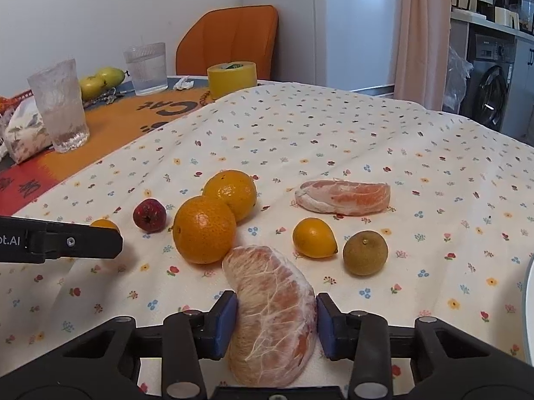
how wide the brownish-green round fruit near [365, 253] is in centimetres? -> Around 2.7 centimetres
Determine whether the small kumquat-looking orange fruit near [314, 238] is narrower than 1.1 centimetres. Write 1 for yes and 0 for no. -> 0
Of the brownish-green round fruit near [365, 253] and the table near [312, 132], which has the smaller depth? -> The brownish-green round fruit
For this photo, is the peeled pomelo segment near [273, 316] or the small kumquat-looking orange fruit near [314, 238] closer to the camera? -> The peeled pomelo segment
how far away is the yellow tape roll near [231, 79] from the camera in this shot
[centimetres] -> Around 45.7 centimetres
